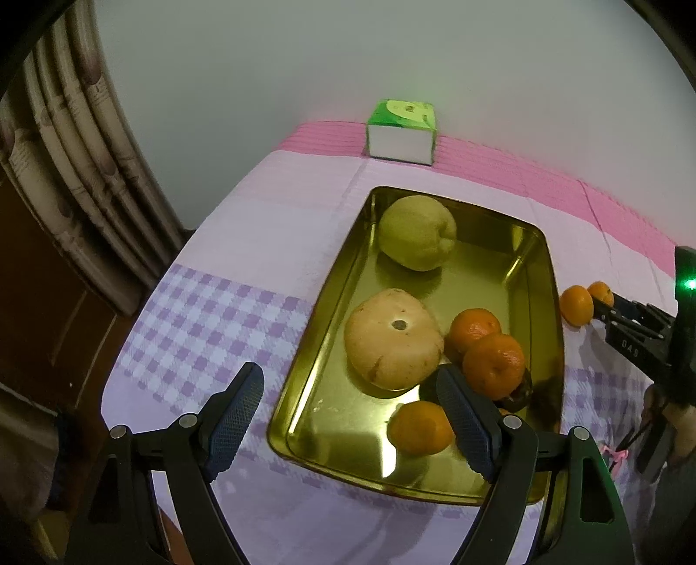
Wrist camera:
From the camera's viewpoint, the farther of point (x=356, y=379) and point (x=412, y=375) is point (x=356, y=379).
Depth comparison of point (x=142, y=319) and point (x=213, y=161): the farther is point (x=213, y=161).
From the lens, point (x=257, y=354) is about 20.2 cm away.
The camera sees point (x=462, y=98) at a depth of 32.9 cm.
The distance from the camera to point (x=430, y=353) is 14.9 cm.
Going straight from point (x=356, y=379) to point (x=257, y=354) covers 8.1 cm.
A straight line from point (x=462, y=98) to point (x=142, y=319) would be 55.2 cm long.
